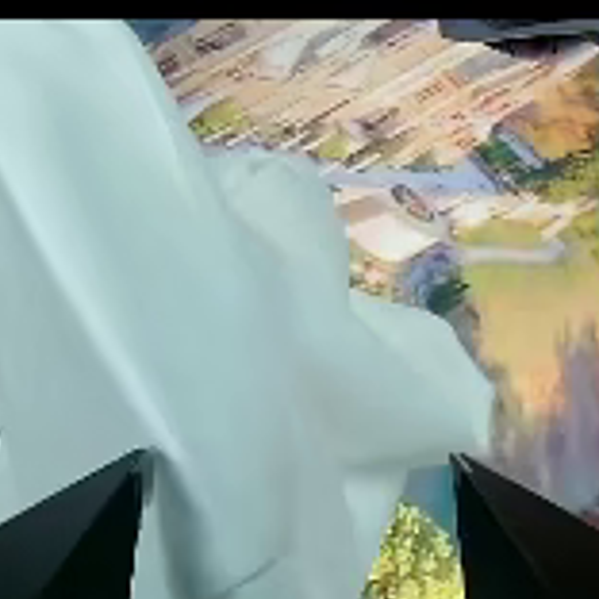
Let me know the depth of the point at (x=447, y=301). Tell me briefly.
The camera is 19.9 in from the point at (x=447, y=301).
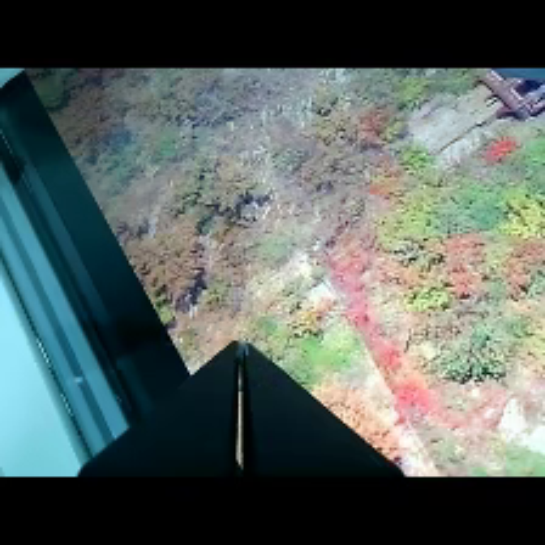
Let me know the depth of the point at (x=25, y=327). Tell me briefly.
The camera is 18.5 in from the point at (x=25, y=327).
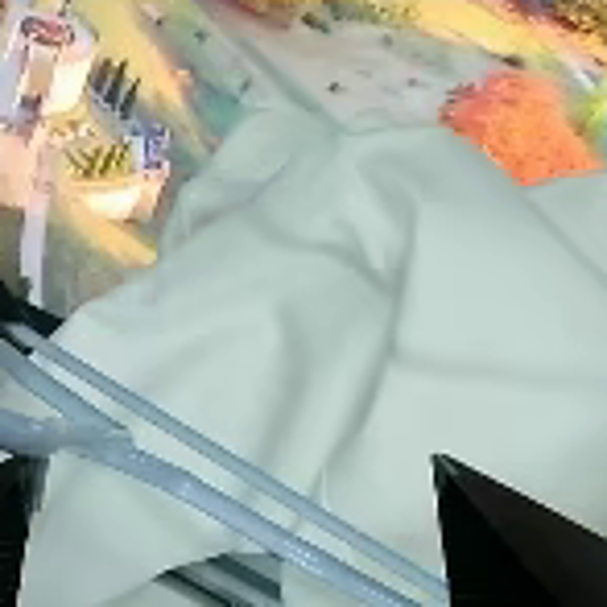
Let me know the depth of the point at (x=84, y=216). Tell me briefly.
The camera is 21.4 in from the point at (x=84, y=216).
